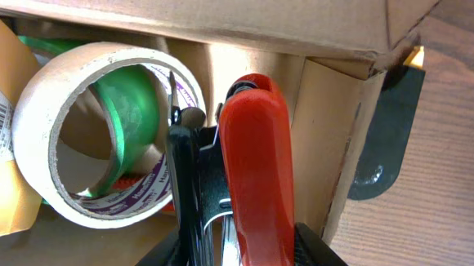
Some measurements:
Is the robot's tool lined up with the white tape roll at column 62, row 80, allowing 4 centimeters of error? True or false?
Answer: false
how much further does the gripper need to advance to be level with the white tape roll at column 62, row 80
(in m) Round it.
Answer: about 0.03 meters
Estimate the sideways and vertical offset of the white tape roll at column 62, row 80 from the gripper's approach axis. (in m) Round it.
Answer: 0.07 meters left; 0.05 meters up
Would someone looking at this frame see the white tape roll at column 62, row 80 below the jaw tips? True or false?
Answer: false
